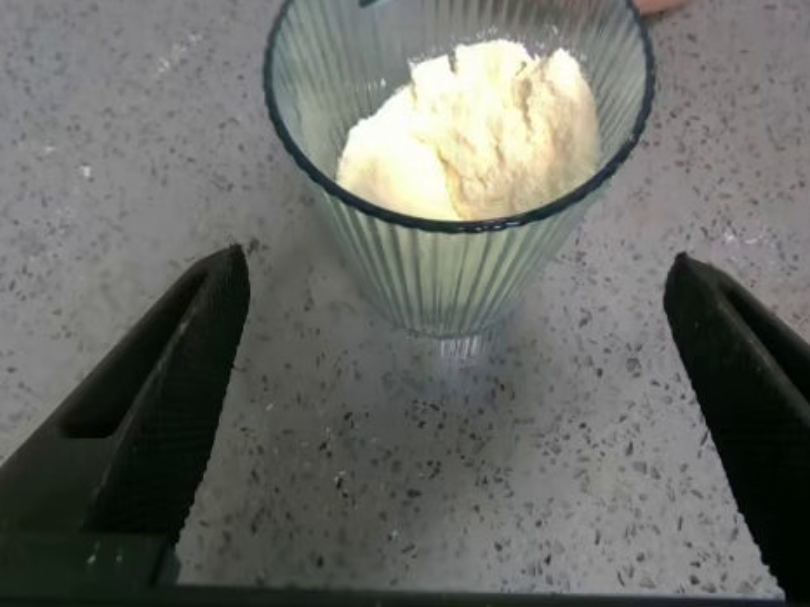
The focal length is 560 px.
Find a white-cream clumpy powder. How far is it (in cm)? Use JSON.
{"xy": [473, 148], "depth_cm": 16.2}
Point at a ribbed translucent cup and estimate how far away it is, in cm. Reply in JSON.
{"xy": [445, 270], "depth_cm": 12.7}
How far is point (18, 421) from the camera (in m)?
0.205
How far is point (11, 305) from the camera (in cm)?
22.0
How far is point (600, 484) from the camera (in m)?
0.192
